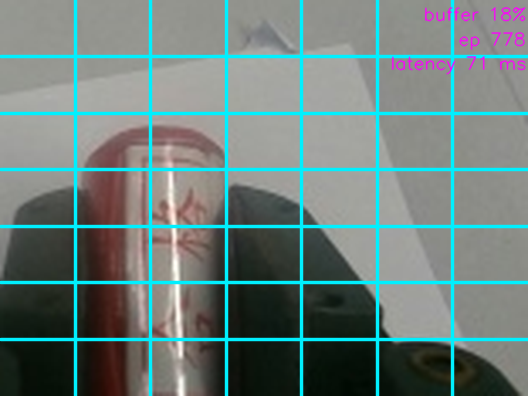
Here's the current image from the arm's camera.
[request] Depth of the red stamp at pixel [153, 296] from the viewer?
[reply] 8.7 cm
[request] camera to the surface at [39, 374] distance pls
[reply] 7.2 cm
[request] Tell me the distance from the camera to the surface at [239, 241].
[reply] 9.3 cm
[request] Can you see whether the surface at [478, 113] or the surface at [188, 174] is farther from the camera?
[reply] The surface at [478, 113]
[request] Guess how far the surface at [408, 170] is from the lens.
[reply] 16.7 cm
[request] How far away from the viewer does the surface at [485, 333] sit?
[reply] 15.9 cm
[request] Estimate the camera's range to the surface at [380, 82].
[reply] 17.3 cm
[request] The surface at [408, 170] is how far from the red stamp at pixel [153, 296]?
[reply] 9.1 cm
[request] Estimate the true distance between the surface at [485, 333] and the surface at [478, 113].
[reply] 4.9 cm
